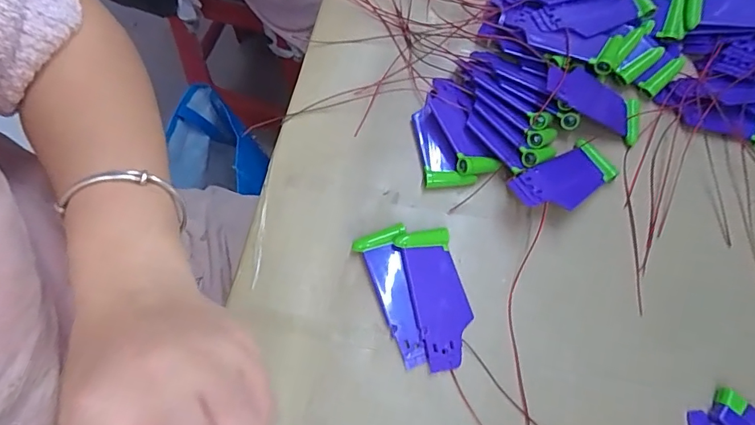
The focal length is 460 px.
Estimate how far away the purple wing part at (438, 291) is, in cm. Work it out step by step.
Edge pixels: (418, 231), (457, 368)
Physical size ≈ 9.2 cm
Apparent size = √((457 − 418)² + (368 − 231)²) = 142 px
Depth = focal length × physical size ÷ apparent size = 460 × 9.2 ÷ 142 = 29.8 cm
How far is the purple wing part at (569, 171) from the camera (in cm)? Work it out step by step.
Edge pixels: (523, 204), (605, 158)
Physical size ≈ 6.6 cm
Apparent size = √((605 − 523)² + (204 − 158)²) = 94 px
Depth = focal length × physical size ÷ apparent size = 460 × 6.6 ÷ 94 = 32.3 cm
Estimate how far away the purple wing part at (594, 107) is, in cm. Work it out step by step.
Edge pixels: (548, 69), (639, 128)
Physical size ≈ 8.1 cm
Apparent size = √((639 − 548)² + (128 − 69)²) = 108 px
Depth = focal length × physical size ÷ apparent size = 460 × 8.1 ÷ 108 = 34.5 cm
